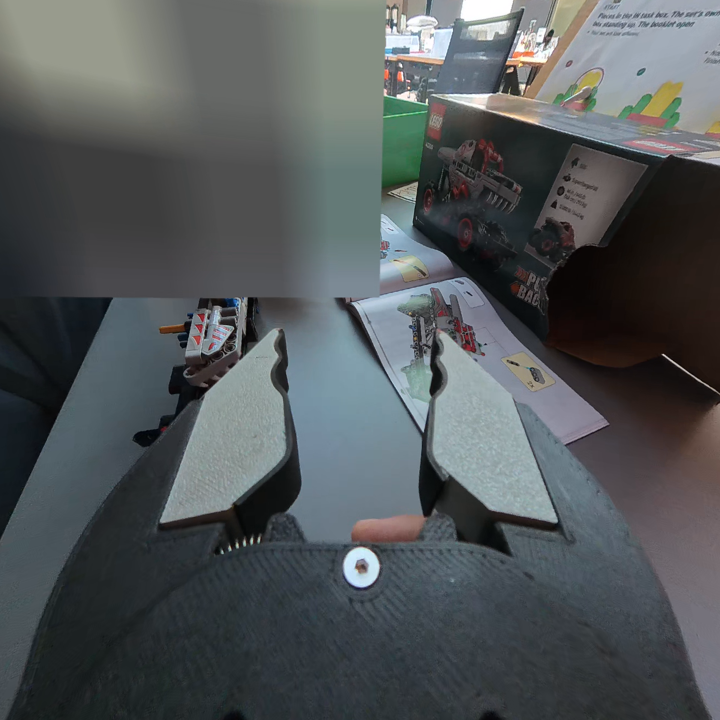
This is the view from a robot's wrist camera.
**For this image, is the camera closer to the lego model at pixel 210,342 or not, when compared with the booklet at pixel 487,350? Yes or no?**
Yes.

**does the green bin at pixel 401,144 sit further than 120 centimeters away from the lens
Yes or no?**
No.

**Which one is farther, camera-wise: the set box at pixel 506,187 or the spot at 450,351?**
The set box at pixel 506,187.

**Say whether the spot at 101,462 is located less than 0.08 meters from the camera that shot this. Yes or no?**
No.

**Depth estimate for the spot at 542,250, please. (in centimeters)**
24.4 centimeters.

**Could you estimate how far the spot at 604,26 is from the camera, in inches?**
12.5 inches.

